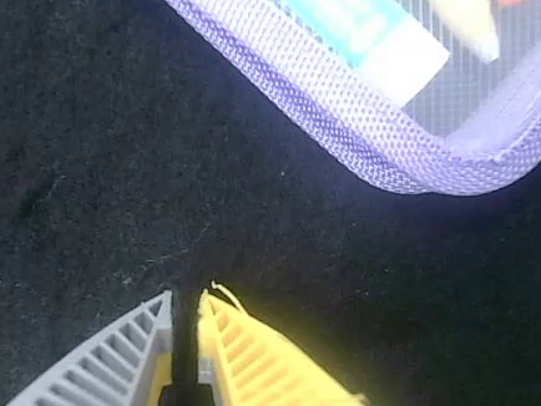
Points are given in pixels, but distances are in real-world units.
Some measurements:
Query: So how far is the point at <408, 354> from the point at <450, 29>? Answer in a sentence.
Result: A string stretched from the point at <408, 354> to the point at <450, 29> would measure 7.8 cm.
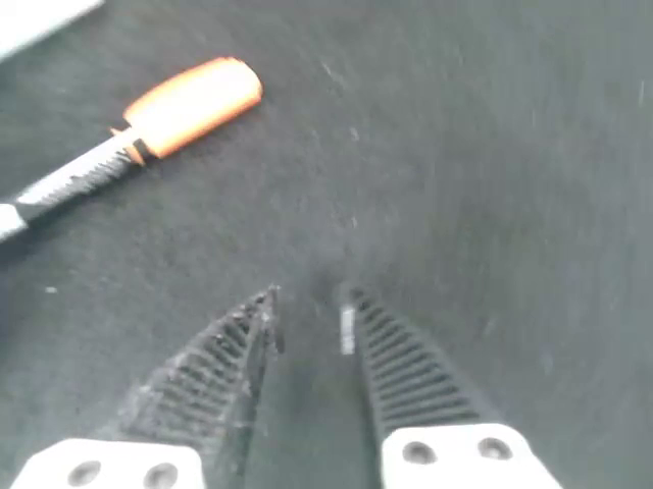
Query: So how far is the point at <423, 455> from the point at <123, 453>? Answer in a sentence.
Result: A string stretched from the point at <423, 455> to the point at <123, 453> would measure 4.8 cm.
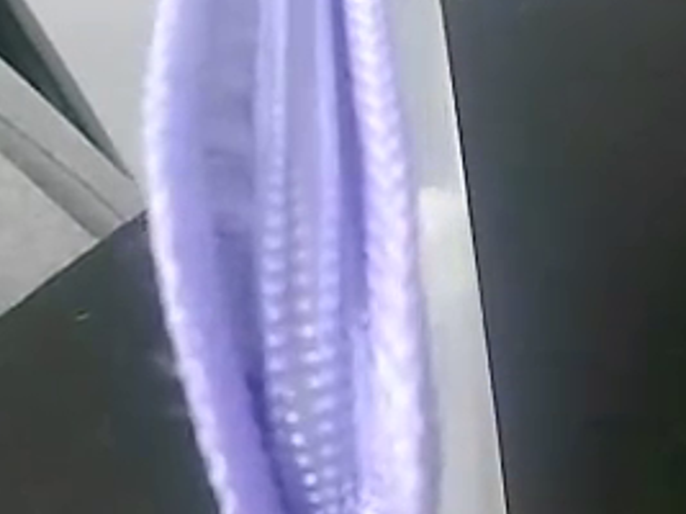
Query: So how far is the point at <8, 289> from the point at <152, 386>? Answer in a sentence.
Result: A string stretched from the point at <8, 289> to the point at <152, 386> would measure 38.1 cm.
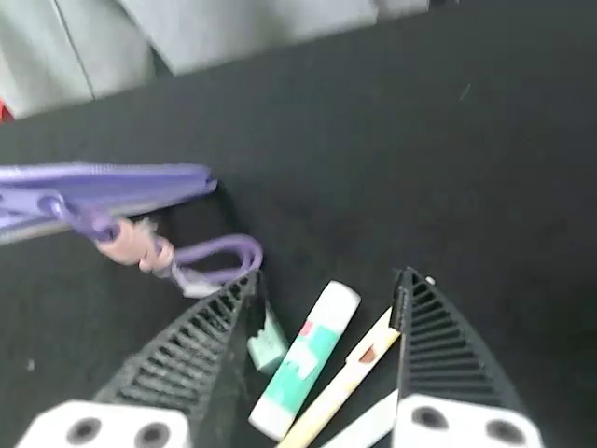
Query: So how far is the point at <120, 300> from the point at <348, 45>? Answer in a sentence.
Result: A string stretched from the point at <120, 300> to the point at <348, 45> would measure 28.8 cm.
